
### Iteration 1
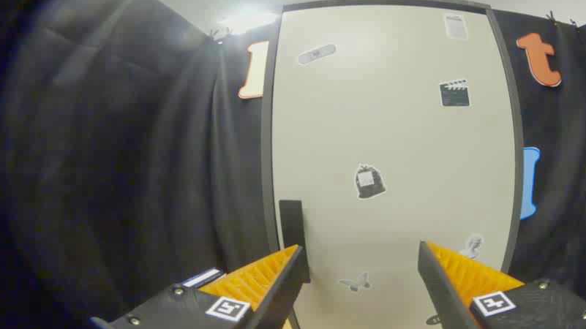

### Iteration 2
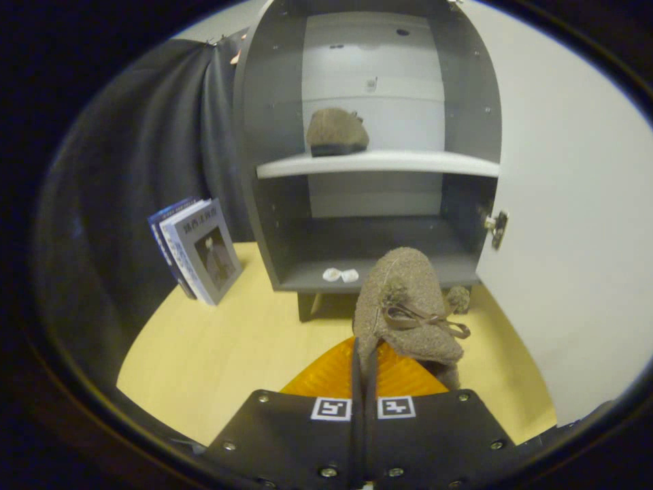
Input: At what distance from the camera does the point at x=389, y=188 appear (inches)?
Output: The camera sees the point at x=389, y=188 at a depth of 20.4 in.
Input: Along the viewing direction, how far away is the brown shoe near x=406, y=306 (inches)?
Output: Measured from the camera, the brown shoe near x=406, y=306 is 5.1 in away.
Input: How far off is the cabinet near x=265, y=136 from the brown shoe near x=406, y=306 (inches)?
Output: The vector from the brown shoe near x=406, y=306 to the cabinet near x=265, y=136 has a length of 12.2 in.
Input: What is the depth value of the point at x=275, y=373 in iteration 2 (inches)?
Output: The depth of the point at x=275, y=373 in iteration 2 is 12.1 in.
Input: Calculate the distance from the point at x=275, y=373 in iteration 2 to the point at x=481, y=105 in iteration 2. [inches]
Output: From the point at x=275, y=373 in iteration 2 to the point at x=481, y=105 in iteration 2 it is 24.4 in.
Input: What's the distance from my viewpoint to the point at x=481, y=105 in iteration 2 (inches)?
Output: The point at x=481, y=105 in iteration 2 has a depth from the camera of 9.0 in.
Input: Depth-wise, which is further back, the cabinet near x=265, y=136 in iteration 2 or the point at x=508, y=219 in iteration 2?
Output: Of the cabinet near x=265, y=136 in iteration 2 and the point at x=508, y=219 in iteration 2, the one sitting further away is the cabinet near x=265, y=136 in iteration 2.
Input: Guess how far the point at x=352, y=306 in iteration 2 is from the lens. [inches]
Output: Seen from the camera, the point at x=352, y=306 in iteration 2 lies at a depth of 17.2 in.
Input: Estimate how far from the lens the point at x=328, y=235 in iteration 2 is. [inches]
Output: Relative to the camera, the point at x=328, y=235 in iteration 2 sits at a depth of 19.2 in.
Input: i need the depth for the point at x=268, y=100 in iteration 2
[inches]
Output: The point at x=268, y=100 in iteration 2 has a depth from the camera of 10.5 in.
